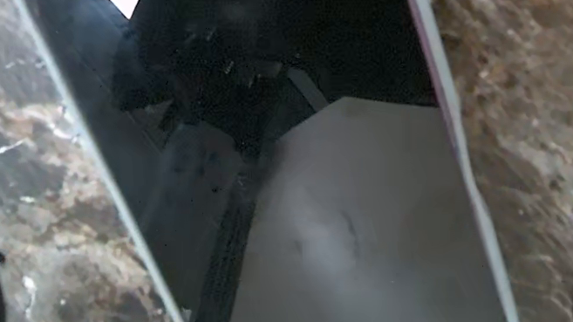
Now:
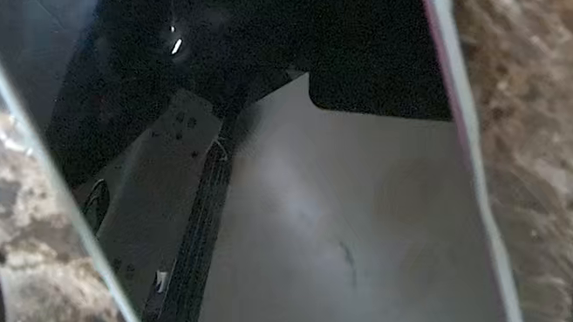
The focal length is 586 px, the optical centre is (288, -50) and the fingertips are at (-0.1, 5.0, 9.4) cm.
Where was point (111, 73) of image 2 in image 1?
[146, 64]
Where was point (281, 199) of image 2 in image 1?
[299, 184]
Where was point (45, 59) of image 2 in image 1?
[92, 52]
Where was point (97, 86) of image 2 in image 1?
[135, 75]
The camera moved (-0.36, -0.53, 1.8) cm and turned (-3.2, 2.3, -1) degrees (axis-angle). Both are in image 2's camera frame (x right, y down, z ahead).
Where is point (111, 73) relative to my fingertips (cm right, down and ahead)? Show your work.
Match in image 1: (146, 64)
Lens distortion: small
With the camera's turn undone = (146, 64) rotated by (3.2, -2.3, 1) degrees = (121, 29)
Shift in y = 29 - 73 = -44 px
Pixels from centre = 29 - (-50) = 79 px
Depth = (focal length · move down - pixels from centre · move ahead) / shift = (586 · (-0.53) - 79 · 1.8) / (-44) = (-310.58 - 142.2) / (-44) = -452.78 / (-44) = 10.3 cm
Right of the camera ≈ -3.1 cm
Down from the camera ≈ 2.0 cm
From the fingertips = (right, down, depth) - fingertips = (-3.1, 2.0, 10.3) - (-0.1, 5.0, 9.4) = (-3.0, -3.0, 0.9) cm
Would the fingertips close on that exact spot? no
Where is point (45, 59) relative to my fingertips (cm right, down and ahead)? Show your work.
Match in image 1: (92, 52)
Lens distortion: small
With the camera's turn undone = (92, 52) rotated by (3.2, -2.3, 1) degrees = (66, 16)
Shift in y = 16 - 59 = -43 px
Pixels from centre = 16 - (-50) = 66 px
Depth = (focal length · move down - pixels from centre · move ahead) / shift = (586 · (-0.53) - 66 · 1.8) / (-43) = (-310.58 - 118.8) / (-43) = -429.38 / (-43) = 10.0 cm
Right of the camera ≈ -4.1 cm
Down from the camera ≈ 1.7 cm
From the fingertips = (right, down, depth) - fingertips = (-4.1, 1.7, 10.0) - (-0.1, 5.0, 9.4) = (-4.0, -3.3, 0.6) cm
Would the fingertips close on that exact spot? no
